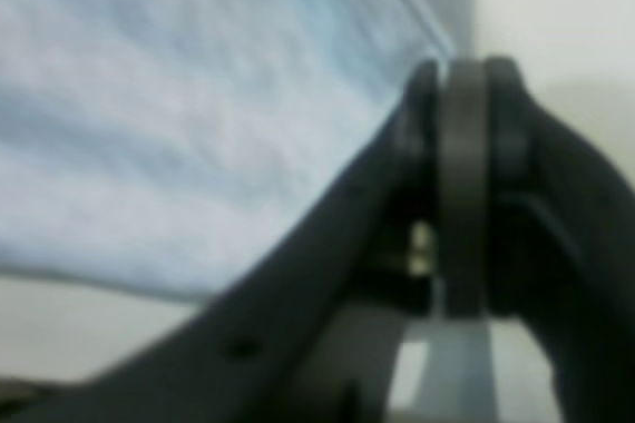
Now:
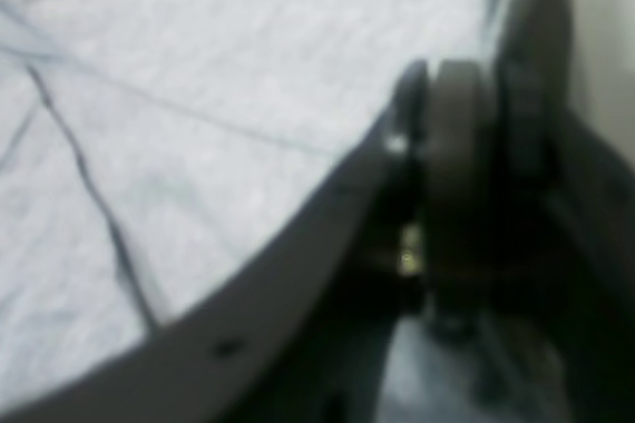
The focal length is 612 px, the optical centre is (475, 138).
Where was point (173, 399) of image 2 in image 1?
on the gripper
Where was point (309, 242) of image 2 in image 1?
on the gripper
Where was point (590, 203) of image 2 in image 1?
on the gripper
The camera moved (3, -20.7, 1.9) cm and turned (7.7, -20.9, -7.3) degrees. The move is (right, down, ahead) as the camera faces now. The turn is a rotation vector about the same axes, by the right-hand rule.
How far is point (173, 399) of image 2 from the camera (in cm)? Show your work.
Match in image 1: it moves with the camera, so can't triangulate
Estimated depth ≈ 5.2 cm
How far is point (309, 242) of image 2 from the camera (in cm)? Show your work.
Match in image 1: it moves with the camera, so can't triangulate
Estimated depth ≈ 7.5 cm
